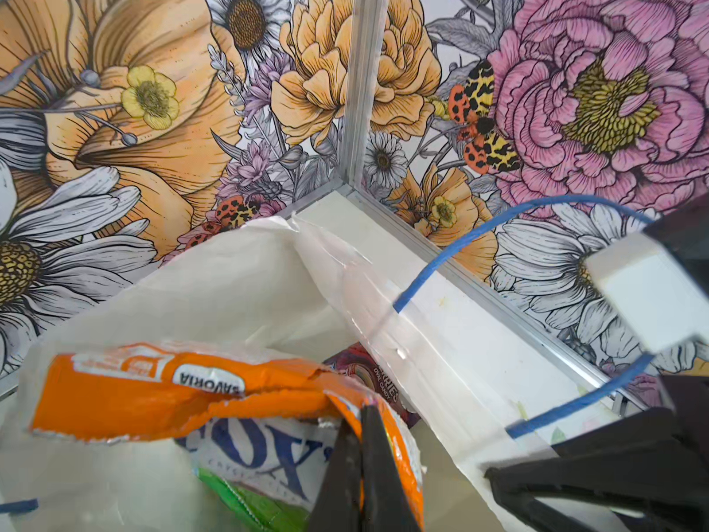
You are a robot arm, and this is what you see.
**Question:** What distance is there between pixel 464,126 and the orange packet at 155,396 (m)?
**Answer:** Going straight from pixel 464,126 to the orange packet at 155,396 covers 0.514m.

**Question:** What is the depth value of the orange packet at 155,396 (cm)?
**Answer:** In this image, the depth of the orange packet at 155,396 is roughly 10.1cm.

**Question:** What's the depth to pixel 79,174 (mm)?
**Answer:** The camera is separated from pixel 79,174 by 336mm.

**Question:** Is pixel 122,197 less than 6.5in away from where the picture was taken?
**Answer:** no

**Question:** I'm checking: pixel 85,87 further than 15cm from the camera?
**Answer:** yes

